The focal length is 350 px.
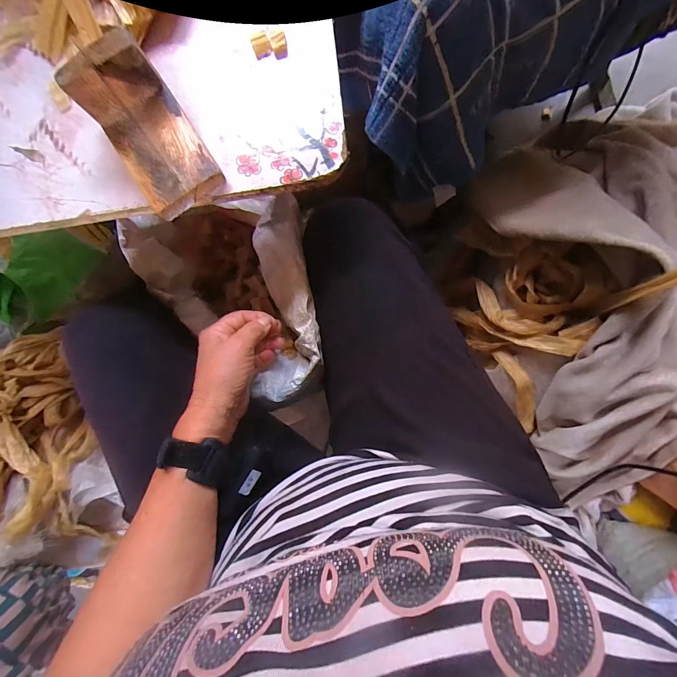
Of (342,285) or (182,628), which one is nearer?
(182,628)

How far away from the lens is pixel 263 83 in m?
0.29

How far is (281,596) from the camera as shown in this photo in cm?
16.7

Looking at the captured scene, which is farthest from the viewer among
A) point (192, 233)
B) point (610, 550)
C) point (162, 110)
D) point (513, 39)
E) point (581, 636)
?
point (610, 550)

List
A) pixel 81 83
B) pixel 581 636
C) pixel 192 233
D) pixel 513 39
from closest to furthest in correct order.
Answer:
pixel 581 636
pixel 81 83
pixel 513 39
pixel 192 233

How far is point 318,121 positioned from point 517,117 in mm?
633

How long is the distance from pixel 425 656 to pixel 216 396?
8.92 inches

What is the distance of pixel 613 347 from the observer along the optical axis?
0.43 metres

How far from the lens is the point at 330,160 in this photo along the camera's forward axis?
28.3 centimetres

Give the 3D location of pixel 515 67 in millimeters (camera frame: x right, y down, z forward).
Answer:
(190, -292, 371)

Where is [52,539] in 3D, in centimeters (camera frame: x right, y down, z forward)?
(-47.2, 33.2, 57.1)

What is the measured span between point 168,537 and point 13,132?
14.67 inches

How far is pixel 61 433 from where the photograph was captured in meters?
0.57

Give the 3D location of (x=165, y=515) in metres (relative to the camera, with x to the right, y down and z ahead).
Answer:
(-0.133, 0.137, 0.267)

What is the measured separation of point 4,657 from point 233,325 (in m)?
0.47

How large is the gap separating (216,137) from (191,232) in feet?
0.89

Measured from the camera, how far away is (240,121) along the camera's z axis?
0.961 feet

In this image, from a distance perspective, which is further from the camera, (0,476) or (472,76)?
(0,476)

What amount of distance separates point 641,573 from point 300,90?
0.81 metres

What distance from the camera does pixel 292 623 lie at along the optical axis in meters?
0.15

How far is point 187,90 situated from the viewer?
0.971 feet

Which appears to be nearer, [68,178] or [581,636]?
[581,636]

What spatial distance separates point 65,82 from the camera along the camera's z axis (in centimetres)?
24.4
